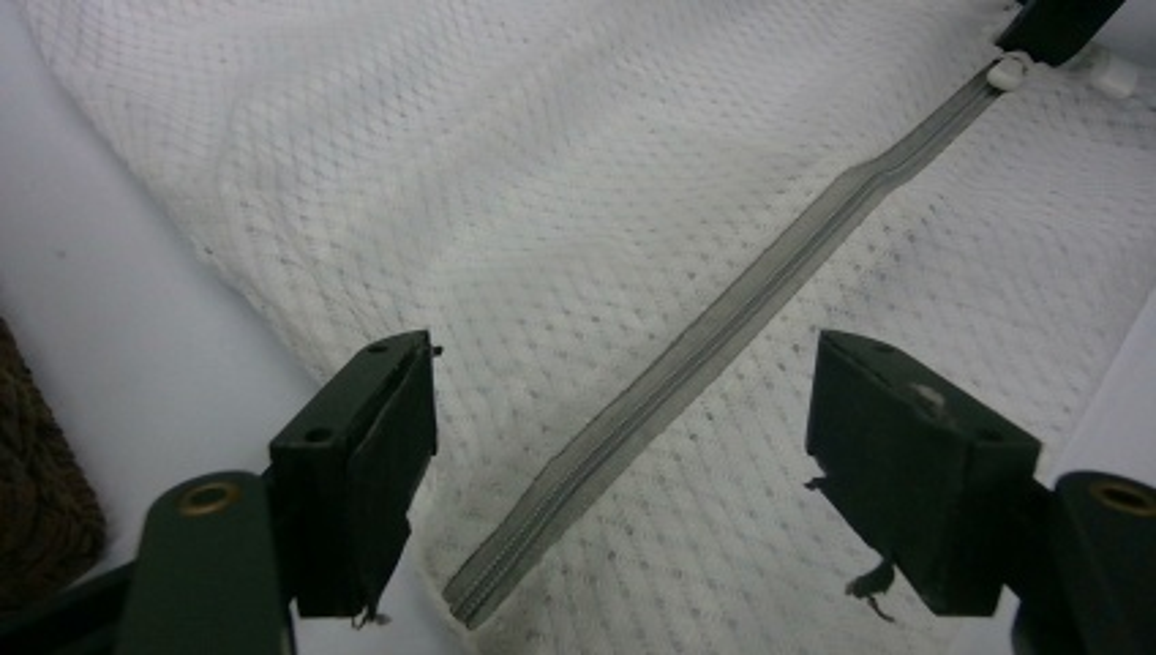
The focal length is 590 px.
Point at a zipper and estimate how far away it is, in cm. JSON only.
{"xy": [636, 416], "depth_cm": 14.0}
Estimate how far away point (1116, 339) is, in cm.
16.0
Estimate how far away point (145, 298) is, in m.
0.153
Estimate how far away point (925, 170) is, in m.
0.190
